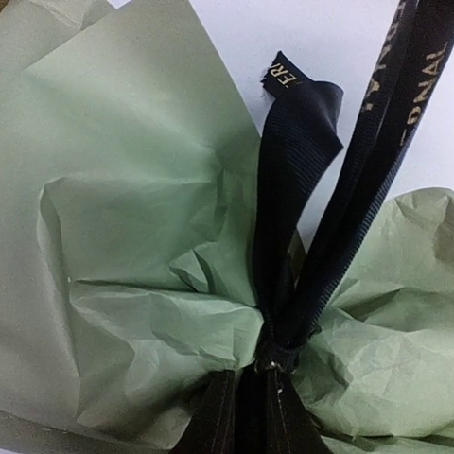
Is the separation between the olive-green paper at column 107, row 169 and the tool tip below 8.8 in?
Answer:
yep
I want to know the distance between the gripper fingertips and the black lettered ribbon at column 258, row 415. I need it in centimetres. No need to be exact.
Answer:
Close to 2 cm.
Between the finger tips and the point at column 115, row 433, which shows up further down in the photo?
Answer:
In the photo, the point at column 115, row 433 appears further down.
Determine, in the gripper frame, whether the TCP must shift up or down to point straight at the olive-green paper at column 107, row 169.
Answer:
Go up.
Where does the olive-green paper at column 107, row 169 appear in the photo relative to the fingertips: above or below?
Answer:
The olive-green paper at column 107, row 169 appears above the fingertips in the photo.
